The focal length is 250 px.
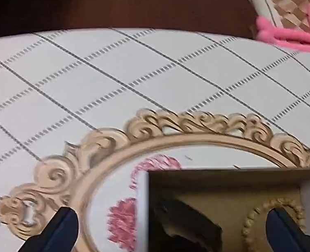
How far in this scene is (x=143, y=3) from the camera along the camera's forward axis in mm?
944

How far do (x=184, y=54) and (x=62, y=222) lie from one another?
244 mm

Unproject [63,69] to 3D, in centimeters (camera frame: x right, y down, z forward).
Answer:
(-10.6, -6.6, 27.1)

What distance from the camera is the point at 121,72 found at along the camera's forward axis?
0.275m

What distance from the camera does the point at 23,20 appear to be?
869 millimetres

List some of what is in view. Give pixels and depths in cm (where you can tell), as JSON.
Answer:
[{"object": "dark bracelet", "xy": [189, 239]}, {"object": "white grid-pattern table", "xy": [95, 89], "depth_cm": 26.5}, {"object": "beige beaded bracelet", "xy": [248, 229]}]

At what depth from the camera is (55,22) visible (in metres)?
0.875

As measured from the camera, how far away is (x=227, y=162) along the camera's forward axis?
0.808 feet

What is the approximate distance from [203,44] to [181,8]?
29.88 inches

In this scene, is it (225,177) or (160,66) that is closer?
(225,177)

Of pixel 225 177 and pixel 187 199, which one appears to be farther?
pixel 187 199

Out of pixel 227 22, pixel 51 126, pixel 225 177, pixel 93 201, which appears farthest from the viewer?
pixel 227 22

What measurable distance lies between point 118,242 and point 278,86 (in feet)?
0.842

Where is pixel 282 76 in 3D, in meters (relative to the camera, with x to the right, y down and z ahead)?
(0.164, -0.066, 0.294)

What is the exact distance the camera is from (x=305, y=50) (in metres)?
0.605

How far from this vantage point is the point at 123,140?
247 mm

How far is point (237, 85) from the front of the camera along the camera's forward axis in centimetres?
28.1

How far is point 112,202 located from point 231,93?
174mm
